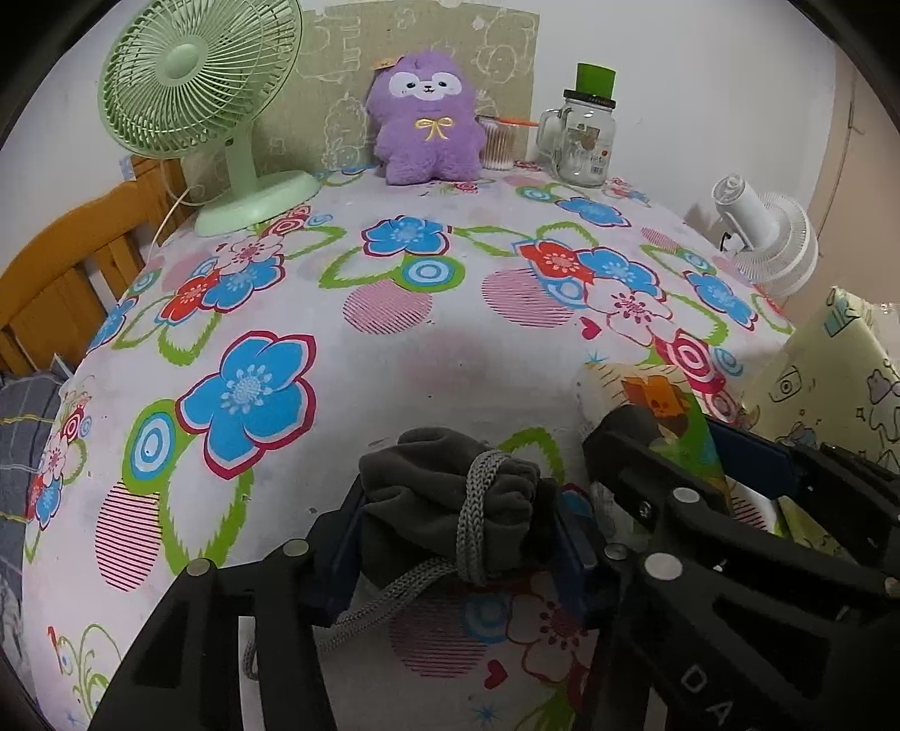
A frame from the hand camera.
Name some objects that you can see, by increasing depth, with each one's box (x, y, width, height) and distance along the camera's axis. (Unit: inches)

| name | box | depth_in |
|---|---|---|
| purple plush toy | [367, 52, 119, 133] | 11.7 |
| glass mason jar mug | [537, 90, 79, 98] | 13.3 |
| cotton swab container | [478, 116, 59, 54] | 15.5 |

